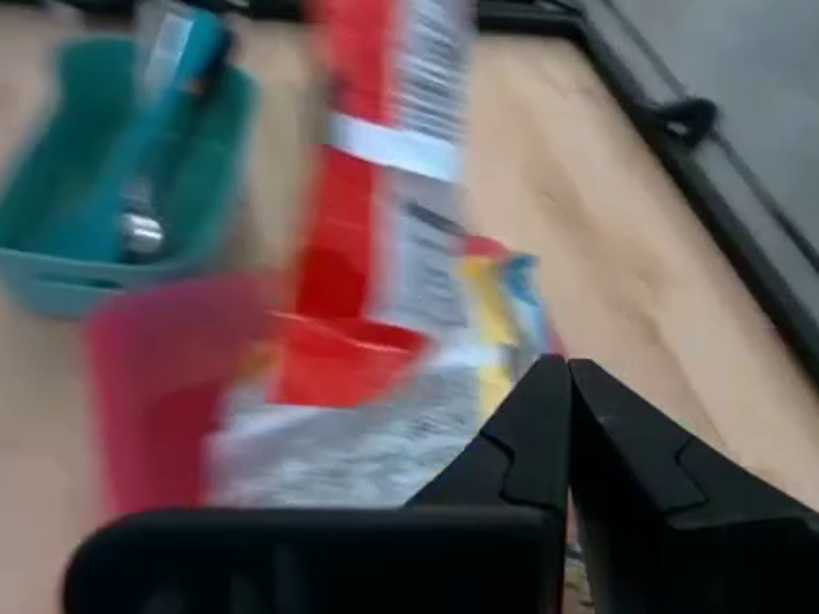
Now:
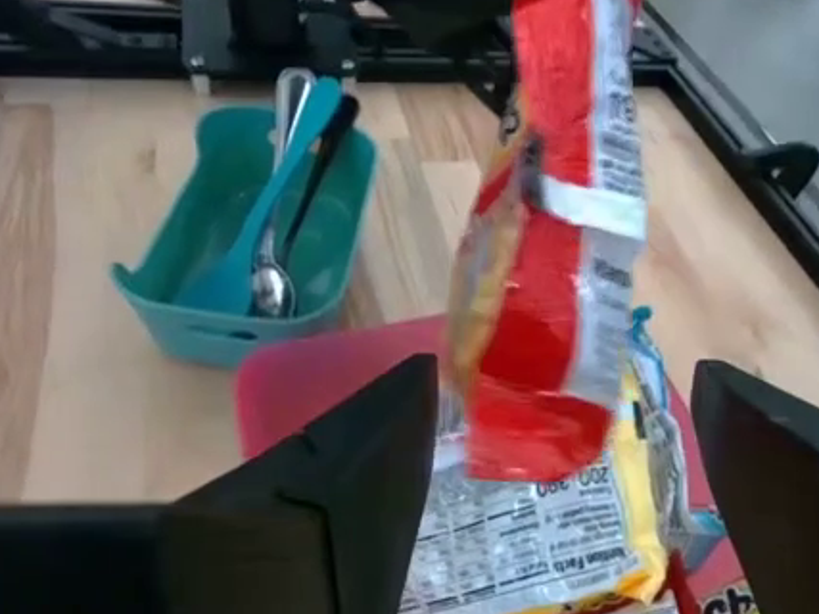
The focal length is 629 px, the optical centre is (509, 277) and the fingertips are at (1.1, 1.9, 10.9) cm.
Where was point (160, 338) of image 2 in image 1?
[6, 289]
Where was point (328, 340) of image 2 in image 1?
[200, 286]
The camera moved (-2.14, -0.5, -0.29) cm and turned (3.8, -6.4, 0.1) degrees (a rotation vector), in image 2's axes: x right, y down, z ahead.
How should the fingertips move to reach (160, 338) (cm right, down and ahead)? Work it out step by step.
Match in image 1: (6, 289)
Lens distortion: small
Without the rotation = (6, 289) rotated by (-3.8, 6.4, -0.1) degrees = (111, 329)
Shift in x = 111 - 160 = -49 px
Pixels from centre = 111 - 509 = -398 px
Depth = (focal length × move right - pixels from centre × move ahead) / shift = (629 × (-2.14) - (-398) × (-0.29)) / (-49) = (-1346.06 - 115.42) / (-49) = -1461.48 / (-49) = 29.8 cm
Right of the camera ≈ -16.7 cm
Down from the camera ≈ 2.9 cm
Offset = (right, down, depth) - fingertips = (-16.7, 2.9, 29.8) - (1.1, 1.9, 10.9) = (-17.8, 1.0, 18.9) cm
Between the fingers? no
